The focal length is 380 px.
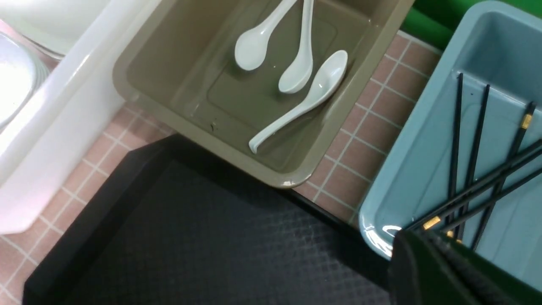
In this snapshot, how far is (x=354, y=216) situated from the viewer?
0.425m

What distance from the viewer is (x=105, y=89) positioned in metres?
0.419

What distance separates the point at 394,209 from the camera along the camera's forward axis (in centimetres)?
42.9

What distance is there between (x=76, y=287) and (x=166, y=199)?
129 mm

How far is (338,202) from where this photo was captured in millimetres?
429

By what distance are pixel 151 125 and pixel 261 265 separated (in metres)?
0.212

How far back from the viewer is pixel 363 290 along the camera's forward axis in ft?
1.320

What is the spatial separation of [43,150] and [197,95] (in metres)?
0.180

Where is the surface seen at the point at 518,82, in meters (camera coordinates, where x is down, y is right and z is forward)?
(-0.089, 0.276, 0.445)

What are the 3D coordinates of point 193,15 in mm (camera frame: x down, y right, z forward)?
(-166, -99, 445)

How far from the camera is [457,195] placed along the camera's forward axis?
16.83 inches

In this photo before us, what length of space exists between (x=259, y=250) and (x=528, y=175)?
31.8 cm

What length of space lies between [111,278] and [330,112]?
0.289m

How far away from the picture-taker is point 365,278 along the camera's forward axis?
40.5 centimetres

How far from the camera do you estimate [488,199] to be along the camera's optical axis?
1.427ft

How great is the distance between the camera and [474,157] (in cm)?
44.2

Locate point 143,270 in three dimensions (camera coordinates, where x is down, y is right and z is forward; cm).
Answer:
(11.9, -14.5, 41.3)

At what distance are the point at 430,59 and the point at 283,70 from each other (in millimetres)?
181
